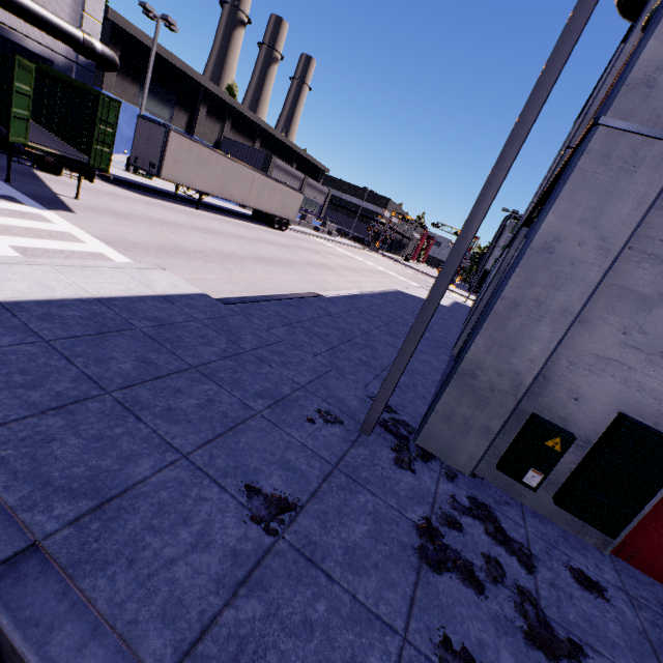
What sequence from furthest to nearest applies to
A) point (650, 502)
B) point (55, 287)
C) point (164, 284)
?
point (164, 284), point (55, 287), point (650, 502)

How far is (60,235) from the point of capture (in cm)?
837

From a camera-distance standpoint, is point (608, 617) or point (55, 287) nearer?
point (608, 617)

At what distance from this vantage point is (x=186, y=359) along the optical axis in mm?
5016

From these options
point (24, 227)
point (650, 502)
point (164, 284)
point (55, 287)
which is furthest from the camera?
point (24, 227)

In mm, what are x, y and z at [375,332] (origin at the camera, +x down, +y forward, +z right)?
(17, 10734, 1426)

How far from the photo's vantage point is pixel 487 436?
4.92m

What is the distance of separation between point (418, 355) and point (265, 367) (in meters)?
5.79

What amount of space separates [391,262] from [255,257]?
45358mm

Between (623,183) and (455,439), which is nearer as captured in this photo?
(623,183)

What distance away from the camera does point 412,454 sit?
16.7ft

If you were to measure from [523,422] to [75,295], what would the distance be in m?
7.32

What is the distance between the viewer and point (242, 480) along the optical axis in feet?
11.2

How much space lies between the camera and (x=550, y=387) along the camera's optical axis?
4.69 metres

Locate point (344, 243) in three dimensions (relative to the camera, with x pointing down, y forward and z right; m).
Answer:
(-13.57, 51.38, 2.01)

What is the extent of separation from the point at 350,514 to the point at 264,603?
1.29 m

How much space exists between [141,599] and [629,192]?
6121 mm

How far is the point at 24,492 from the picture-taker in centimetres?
252

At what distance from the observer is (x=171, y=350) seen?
5.08 metres

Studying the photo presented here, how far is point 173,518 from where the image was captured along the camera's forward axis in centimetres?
278

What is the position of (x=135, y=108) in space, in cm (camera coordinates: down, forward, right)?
(-2136, 3172, -1878)

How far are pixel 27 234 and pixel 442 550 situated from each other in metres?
10.2

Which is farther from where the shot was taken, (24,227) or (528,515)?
(24,227)
